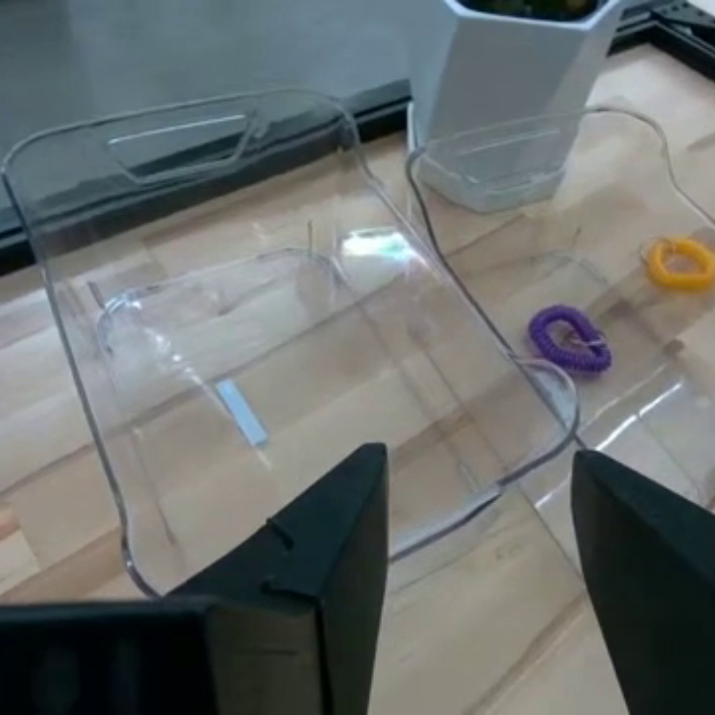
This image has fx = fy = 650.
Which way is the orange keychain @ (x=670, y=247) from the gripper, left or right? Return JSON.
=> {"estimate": "right"}
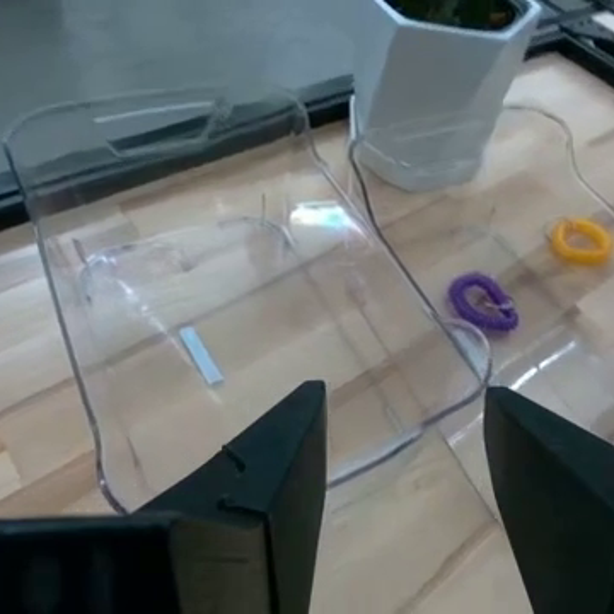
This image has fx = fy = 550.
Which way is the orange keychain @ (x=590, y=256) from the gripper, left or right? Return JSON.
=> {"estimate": "right"}
